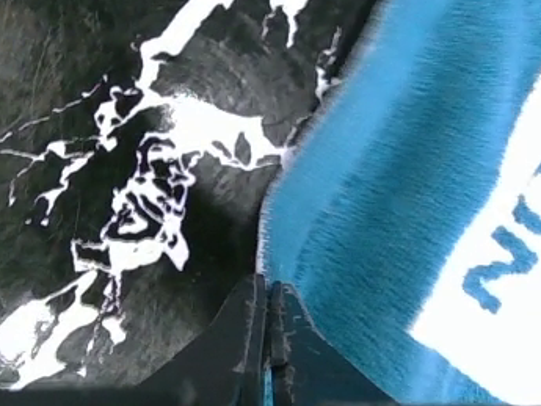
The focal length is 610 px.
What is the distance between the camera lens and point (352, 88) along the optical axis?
0.16m

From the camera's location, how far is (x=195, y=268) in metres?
0.16

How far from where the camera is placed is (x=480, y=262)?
7.22 inches

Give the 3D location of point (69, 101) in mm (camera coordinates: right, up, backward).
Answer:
(-44, 23, -136)

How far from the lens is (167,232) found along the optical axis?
0.502ft

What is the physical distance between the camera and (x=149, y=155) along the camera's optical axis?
0.479ft

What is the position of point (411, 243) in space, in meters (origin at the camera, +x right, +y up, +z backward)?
(0.040, -0.012, -0.173)

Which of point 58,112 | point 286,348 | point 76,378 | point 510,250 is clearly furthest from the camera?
point 510,250

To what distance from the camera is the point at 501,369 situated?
0.20 meters

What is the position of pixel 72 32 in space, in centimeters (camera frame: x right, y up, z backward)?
(-4.2, 3.7, -13.2)

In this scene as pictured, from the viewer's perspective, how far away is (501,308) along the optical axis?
19.2cm

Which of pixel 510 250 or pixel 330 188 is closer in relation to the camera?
pixel 330 188

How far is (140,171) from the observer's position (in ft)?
0.48

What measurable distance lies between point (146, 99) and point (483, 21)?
8.9cm

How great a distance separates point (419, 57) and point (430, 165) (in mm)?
29

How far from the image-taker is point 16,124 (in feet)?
0.44

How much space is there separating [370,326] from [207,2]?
100 mm

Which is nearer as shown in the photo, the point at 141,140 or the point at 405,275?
the point at 141,140

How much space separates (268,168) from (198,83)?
0.092 ft

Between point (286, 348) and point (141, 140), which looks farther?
point (141, 140)

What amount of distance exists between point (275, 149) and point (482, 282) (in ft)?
0.26

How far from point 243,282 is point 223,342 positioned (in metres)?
0.04

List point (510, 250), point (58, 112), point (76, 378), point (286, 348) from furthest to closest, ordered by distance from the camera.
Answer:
1. point (510, 250)
2. point (76, 378)
3. point (58, 112)
4. point (286, 348)
